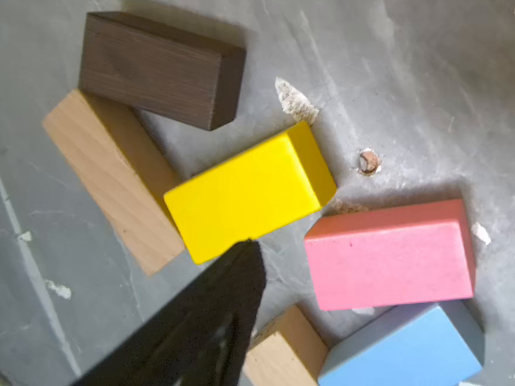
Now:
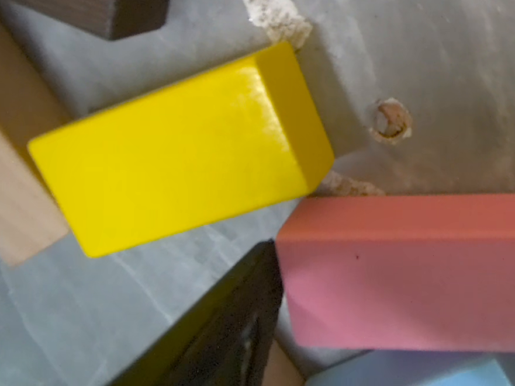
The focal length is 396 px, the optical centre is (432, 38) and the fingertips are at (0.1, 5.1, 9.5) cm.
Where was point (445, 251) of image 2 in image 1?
[401, 236]
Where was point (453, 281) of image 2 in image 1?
[408, 255]
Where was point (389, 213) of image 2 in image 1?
[370, 219]
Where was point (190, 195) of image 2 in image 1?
[252, 218]
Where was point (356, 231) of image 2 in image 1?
[350, 231]
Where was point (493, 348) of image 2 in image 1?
[436, 298]
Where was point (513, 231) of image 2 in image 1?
[441, 220]
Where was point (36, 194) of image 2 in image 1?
[166, 227]
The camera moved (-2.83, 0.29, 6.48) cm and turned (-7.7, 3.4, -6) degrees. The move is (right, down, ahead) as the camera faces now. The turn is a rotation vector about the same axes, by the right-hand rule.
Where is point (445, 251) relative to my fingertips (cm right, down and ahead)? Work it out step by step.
Match in image 1: (401, 236)
Lens distortion: small
With the camera's turn undone = (401, 236) rotated by (7.7, -3.4, 6) degrees = (363, 169)
Disparity in x = 363 - 445 = -82 px
Pixels from centre = 363 - 432 = -69 px
Depth = (focal length · move right - pixels from centre · move ahead) / disparity = (396 · (-2.83) - (-69) · 6.48) / (-82) = (-1120.68 - (-447.12)) / (-82) = -673.56 / (-82) = 8.2 cm
Right of the camera ≈ 0.2 cm
Down from the camera ≈ 4.1 cm
Offset = (right, down, depth) - fingertips = (0.2, 4.1, 8.2) - (0.1, 5.1, 9.5) = (0.1, -1.0, -1.3) cm
If I closed now, would that point be between the fingertips? maybe
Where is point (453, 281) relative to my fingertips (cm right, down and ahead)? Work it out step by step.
Match in image 1: (408, 255)
Lens distortion: small
With the camera's turn undone = (408, 255) rotated by (7.7, -3.4, 6) degrees = (368, 187)
Disparity in y = 187 - 281 = -94 px
Pixels from centre = 187 - 38 = 149 px
Depth = (focal length · move down - pixels from centre · move ahead) / disparity = (396 · 0.29 - 149 · 6.48) / (-94) = (114.84 - 965.52) / (-94) = -850.68 / (-94) = 9.0 cm
Right of the camera ≈ 0.5 cm
Down from the camera ≈ 5.2 cm
Offset = (right, down, depth) - fingertips = (0.5, 5.2, 9.0) - (0.1, 5.1, 9.5) = (0.4, 0.1, -0.5) cm
If I closed now, would that point be between the fingertips? yes
